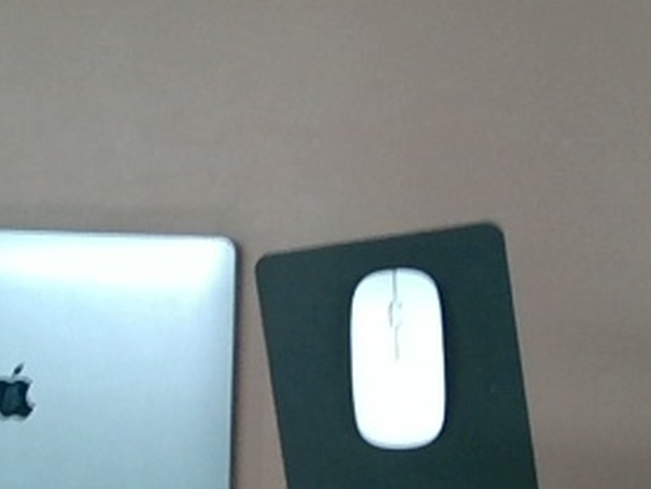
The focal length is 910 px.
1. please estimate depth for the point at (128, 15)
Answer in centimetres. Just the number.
61.4
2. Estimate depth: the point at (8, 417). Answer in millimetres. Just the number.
612
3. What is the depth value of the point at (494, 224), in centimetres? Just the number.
58.9
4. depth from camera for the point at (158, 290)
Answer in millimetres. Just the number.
599
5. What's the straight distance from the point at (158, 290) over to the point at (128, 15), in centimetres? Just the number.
18.4
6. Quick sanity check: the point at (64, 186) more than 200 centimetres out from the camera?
no
